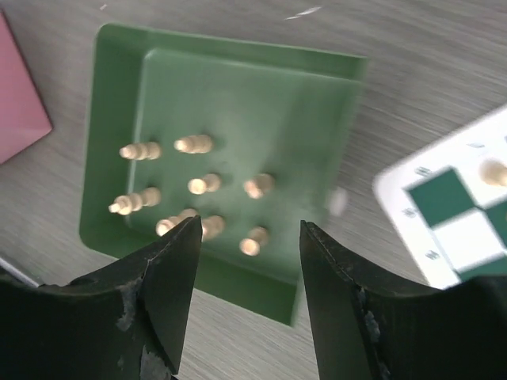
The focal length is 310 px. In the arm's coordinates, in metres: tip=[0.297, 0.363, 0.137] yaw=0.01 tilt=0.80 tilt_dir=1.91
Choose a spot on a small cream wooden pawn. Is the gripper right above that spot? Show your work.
Small cream wooden pawn: pixel (257, 237)
Spot straight below the gripper: (295, 195)
Gap right in the image ≈ -0.029 m
Gap up in the image ≈ -0.036 m
Image right, in the arm's axes = (cos(yaw), sin(yaw)) = (cos(0.01), sin(0.01)) = (1.000, 0.010)
Image up, in the arm's axes = (-sin(yaw), cos(yaw)) = (-0.010, 1.000)
Move = gap right × image right + gap up × image up = -0.029 × (1.000, 0.010) + (-0.036) × (-0.010, 1.000) = (-0.029, -0.036) m
Target = tip + move = (0.297, 0.363) + (-0.029, -0.036) = (0.268, 0.327) m
Length of the move = √((-0.029)² + (-0.036)²) = 0.046 m
Lined up (within 0.02 m)? 0.046 ≥ 0.02, so no
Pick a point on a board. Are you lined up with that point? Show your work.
Board: pixel (447, 214)
Spot straight below the gripper: (295, 195)
Gap right in the image ≈ 0.114 m
Gap up in the image ≈ -0.008 m
Image right, in the arm's axes = (cos(yaw), sin(yaw)) = (cos(0.01), sin(0.01)) = (1.000, 0.010)
Image up, in the arm's axes = (-sin(yaw), cos(yaw)) = (-0.010, 1.000)
Move = gap right × image right + gap up × image up = 0.114 × (1.000, 0.010) + (-0.008) × (-0.010, 1.000) = (0.114, -0.007) m
Target = tip + move = (0.297, 0.363) + (0.114, -0.007) = (0.411, 0.356) m
Length of the move = √(0.114² + (-0.007)²) = 0.114 m
Lined up (within 0.02 m)? 0.114 ≥ 0.02, so no
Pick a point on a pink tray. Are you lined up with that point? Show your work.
Pink tray: pixel (25, 123)
Spot straight below the gripper: (295, 195)
Gap right in the image ≈ -0.258 m
Gap up in the image ≈ 0.062 m
Image right, in the arm's axes = (cos(yaw), sin(yaw)) = (cos(0.01), sin(0.01)) = (1.000, 0.010)
Image up, in the arm's axes = (-sin(yaw), cos(yaw)) = (-0.010, 1.000)
Move = gap right × image right + gap up × image up = -0.258 × (1.000, 0.010) + 0.062 × (-0.010, 1.000) = (-0.259, 0.059) m
Target = tip + move = (0.297, 0.363) + (-0.259, 0.059) = (0.038, 0.422) m
Length of the move = √((-0.259)² + 0.059²) = 0.266 m
Lined up (within 0.02 m)? 0.266 ≥ 0.02, so no
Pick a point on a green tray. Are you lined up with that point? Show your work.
Green tray: pixel (275, 104)
Spot straight below the gripper: (295, 195)
Gap right in the image ≈ -0.018 m
Gap up in the image ≈ 0.074 m
Image right, in the arm's axes = (cos(yaw), sin(yaw)) = (cos(0.01), sin(0.01)) = (1.000, 0.010)
Image up, in the arm's axes = (-sin(yaw), cos(yaw)) = (-0.010, 1.000)
Move = gap right × image right + gap up × image up = -0.018 × (1.000, 0.010) + 0.074 × (-0.010, 1.000) = (-0.019, 0.074) m
Target = tip + move = (0.297, 0.363) + (-0.019, 0.074) = (0.278, 0.437) m
Length of the move = √((-0.019)² + 0.074²) = 0.076 m
Lined up (within 0.02 m)? 0.076 ≥ 0.02, so no
